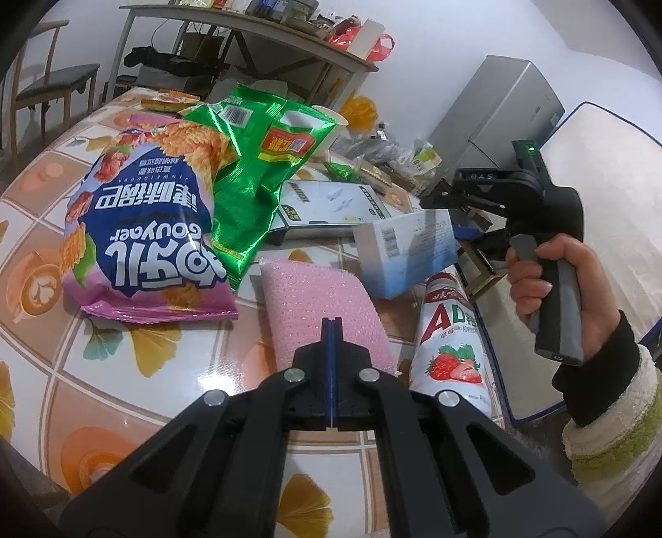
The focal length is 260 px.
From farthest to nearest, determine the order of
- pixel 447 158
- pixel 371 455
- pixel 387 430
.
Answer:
1. pixel 447 158
2. pixel 371 455
3. pixel 387 430

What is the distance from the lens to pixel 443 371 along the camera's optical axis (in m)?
0.144

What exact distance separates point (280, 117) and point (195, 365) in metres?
0.249

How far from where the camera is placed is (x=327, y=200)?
0.285 m

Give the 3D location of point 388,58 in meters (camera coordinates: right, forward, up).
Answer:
(0.468, 1.561, 1.702)

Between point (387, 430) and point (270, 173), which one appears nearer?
point (387, 430)

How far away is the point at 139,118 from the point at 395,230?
0.293 meters

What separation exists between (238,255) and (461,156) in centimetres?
187.8

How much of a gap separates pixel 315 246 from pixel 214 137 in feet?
0.485

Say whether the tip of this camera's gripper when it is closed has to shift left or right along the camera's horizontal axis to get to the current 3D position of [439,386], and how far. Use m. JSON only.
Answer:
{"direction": "right", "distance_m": 0.067}

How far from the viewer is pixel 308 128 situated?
237 millimetres

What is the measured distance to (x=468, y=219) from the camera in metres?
1.086

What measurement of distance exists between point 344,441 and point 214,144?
0.248 metres

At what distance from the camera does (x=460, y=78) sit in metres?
1.572

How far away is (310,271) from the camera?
7.41 inches

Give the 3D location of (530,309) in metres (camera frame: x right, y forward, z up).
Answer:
(0.153, 0.150, -0.035)

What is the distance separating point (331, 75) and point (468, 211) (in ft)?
4.005

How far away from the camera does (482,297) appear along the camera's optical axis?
1413 mm

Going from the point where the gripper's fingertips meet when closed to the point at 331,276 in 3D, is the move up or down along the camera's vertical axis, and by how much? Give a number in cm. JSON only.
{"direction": "up", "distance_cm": 2.5}

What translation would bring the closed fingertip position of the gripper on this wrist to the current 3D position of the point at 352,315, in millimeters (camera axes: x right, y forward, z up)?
(15, 47, -2)

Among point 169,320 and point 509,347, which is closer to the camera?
point 169,320

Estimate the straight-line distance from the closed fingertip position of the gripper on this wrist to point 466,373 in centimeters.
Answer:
9.8

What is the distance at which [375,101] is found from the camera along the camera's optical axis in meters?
1.851

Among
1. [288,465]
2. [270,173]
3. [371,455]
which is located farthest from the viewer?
[270,173]

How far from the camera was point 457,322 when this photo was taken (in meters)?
0.187

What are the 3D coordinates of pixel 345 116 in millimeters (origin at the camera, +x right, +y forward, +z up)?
(95, 1569, 1025)

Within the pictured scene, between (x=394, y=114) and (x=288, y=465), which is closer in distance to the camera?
(x=288, y=465)
